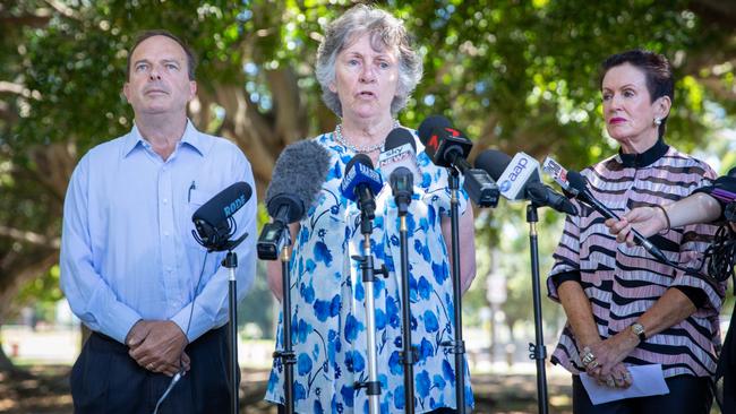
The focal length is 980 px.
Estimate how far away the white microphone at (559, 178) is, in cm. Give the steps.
Opposite edges: (544, 160), (577, 191)
True size across the line of sight ≈ 16.0 cm
Size in pixels = sqrt((577 - 544)^2 + (191 - 160)^2) = 45 px
Depth = focal length * true size / size in pixels = 980 * 16.0 / 45 = 348.4 cm
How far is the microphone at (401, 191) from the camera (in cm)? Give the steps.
Opposite edges: (401, 166), (402, 215)
True size across the line of sight ≈ 16.6 cm
Size in pixels = sqrt((402 - 401)^2 + (215 - 166)^2) = 49 px
Depth = focal length * true size / size in pixels = 980 * 16.6 / 49 = 332.0 cm
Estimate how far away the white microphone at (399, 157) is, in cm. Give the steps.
Opposite edges: (395, 127), (418, 184)
True size across the line of sight ≈ 21.3 cm
Size in pixels = sqrt((418 - 395)^2 + (184 - 127)^2) = 61 px
Depth = focal length * true size / size in pixels = 980 * 21.3 / 61 = 342.2 cm
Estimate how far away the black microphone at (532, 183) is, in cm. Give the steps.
Opposite edges: (474, 162), (577, 210)
True size across the line of sight ≈ 38.5 cm
Size in pixels = sqrt((577 - 474)^2 + (210 - 162)^2) = 114 px
Depth = focal length * true size / size in pixels = 980 * 38.5 / 114 = 331.0 cm
